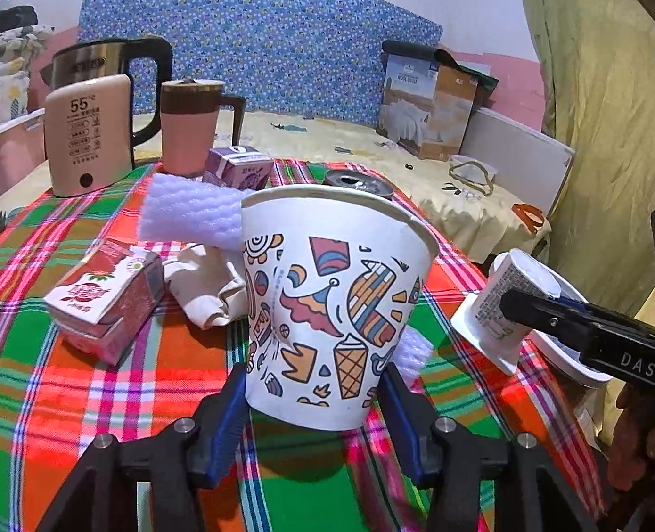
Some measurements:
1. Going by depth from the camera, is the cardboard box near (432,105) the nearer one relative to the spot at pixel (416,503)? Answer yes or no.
No
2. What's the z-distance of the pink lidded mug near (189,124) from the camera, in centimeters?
31.3cm
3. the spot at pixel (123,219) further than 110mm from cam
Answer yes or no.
Yes
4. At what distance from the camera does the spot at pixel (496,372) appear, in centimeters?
18.5cm
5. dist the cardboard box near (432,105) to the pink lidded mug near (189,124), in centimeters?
117.2cm
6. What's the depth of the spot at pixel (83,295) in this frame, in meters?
0.118m
